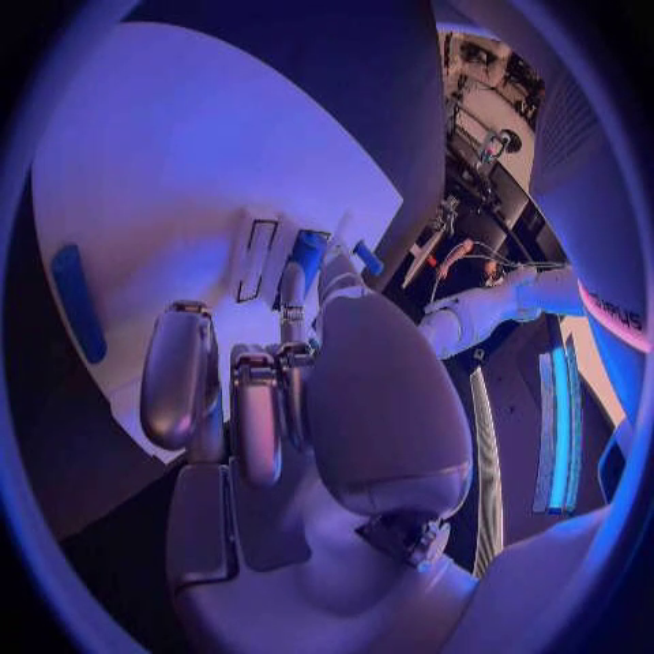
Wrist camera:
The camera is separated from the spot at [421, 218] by 47.0 centimeters.
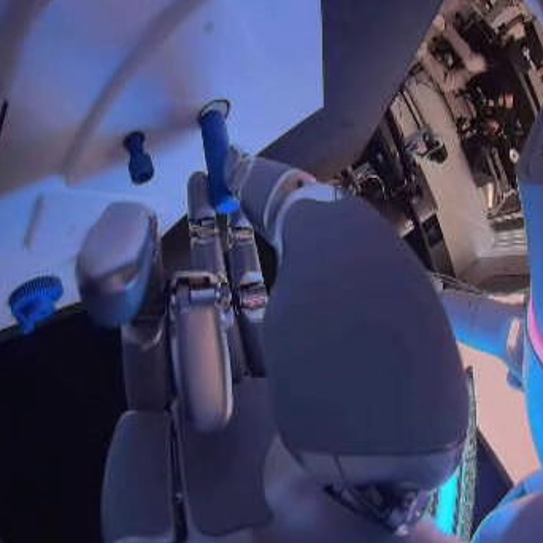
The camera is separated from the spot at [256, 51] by 9.4 centimeters.
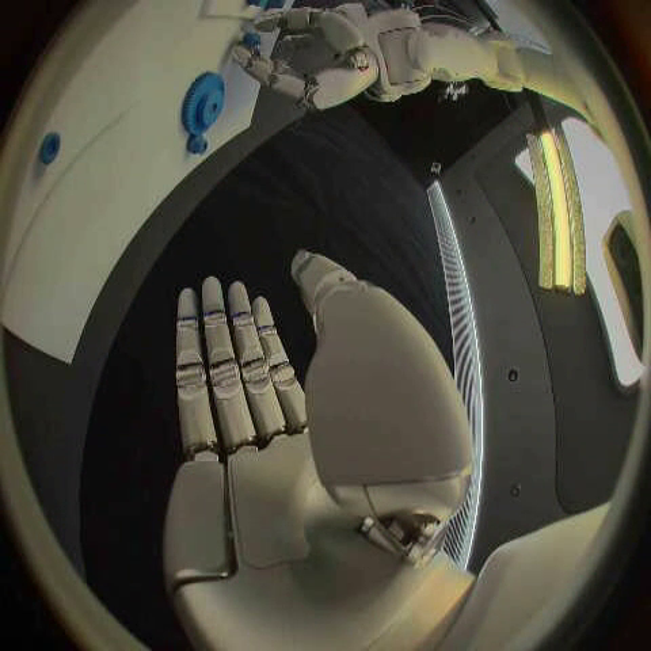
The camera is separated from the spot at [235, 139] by 22.7 centimeters.
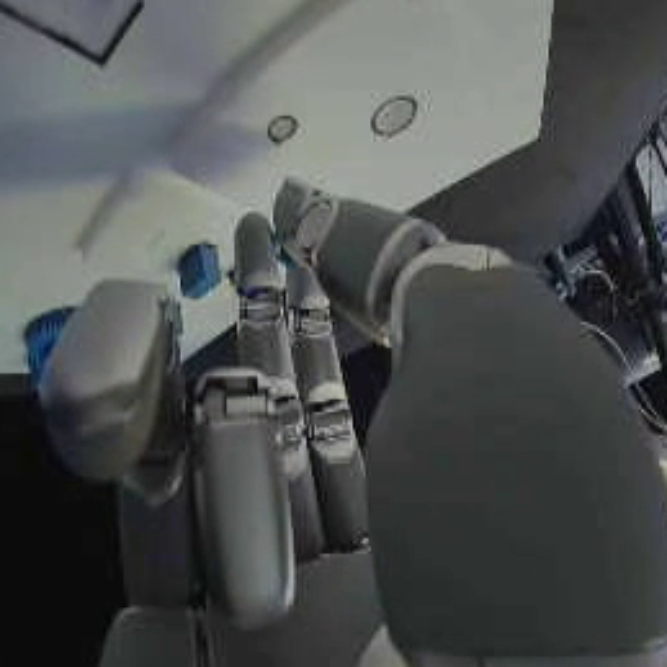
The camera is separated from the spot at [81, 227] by 13.5 centimeters.
